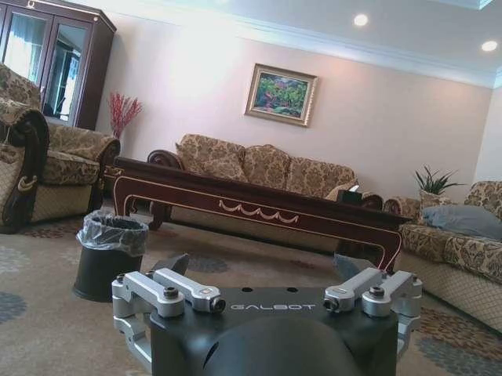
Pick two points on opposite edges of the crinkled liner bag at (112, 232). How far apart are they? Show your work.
Physical size ~ 21.8 cm
Edges: (83, 227), (146, 238)
Size in the image = sqrt((146 - 83)**2 + (238 - 227)**2) = 64 px
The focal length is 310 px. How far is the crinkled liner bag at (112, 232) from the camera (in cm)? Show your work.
Depth = focal length * physical size / size in the image = 310 * 21.8 / 64 = 105.6 cm
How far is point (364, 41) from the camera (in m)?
3.692
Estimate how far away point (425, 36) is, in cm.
334.5
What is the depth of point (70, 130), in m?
2.342
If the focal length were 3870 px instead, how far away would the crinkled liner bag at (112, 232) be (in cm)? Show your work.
Depth = focal length * physical size / size in the image = 3870 * 21.8 / 64 = 1318.2 cm
